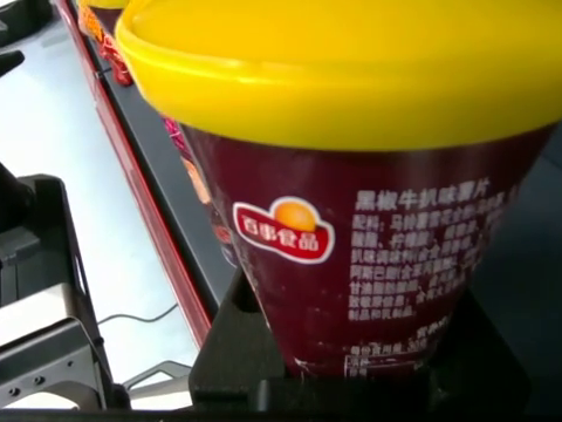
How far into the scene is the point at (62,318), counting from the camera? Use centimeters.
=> The camera is 45.6cm from the point at (62,318).
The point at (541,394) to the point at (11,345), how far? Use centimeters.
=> Estimated: 50.7cm.
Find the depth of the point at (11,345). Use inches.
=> The point at (11,345) sits about 17.5in away.
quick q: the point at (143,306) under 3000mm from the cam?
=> Yes.
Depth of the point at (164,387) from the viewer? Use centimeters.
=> That's 96.8cm.
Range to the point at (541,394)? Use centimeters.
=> The point at (541,394) sits about 21.6cm away.
